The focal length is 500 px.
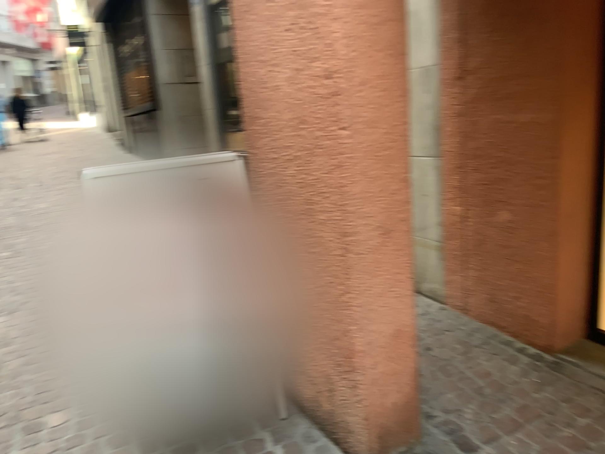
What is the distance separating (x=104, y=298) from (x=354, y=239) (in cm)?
101

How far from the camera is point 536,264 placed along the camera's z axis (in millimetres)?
2422

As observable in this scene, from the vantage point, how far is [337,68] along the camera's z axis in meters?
1.59

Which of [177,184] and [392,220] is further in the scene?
[177,184]

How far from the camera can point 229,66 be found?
2055 mm

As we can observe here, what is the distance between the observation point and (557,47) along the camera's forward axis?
221 cm

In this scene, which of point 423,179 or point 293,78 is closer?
point 293,78

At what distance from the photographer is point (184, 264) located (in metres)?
2.06

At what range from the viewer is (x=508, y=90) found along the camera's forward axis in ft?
7.66

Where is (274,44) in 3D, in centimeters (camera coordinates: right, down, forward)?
(-8, -63, 172)

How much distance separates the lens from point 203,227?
82.4 inches

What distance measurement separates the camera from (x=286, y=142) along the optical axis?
1.78m

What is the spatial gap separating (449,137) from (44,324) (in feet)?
8.99

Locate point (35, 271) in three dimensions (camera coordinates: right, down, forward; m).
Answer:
(-2.19, 0.37, 4.20)

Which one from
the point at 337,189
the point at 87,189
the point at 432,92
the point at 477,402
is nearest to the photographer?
the point at 337,189

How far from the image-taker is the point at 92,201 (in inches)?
75.7

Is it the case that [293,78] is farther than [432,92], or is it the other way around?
[432,92]

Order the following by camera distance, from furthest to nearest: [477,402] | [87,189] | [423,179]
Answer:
[423,179]
[477,402]
[87,189]

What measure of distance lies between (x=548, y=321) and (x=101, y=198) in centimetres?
214

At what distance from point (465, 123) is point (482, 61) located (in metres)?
0.31

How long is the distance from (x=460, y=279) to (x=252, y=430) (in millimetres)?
1419

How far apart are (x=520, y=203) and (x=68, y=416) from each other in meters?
2.33

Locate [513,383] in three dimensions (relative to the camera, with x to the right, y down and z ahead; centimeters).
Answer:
(97, 70, 226)
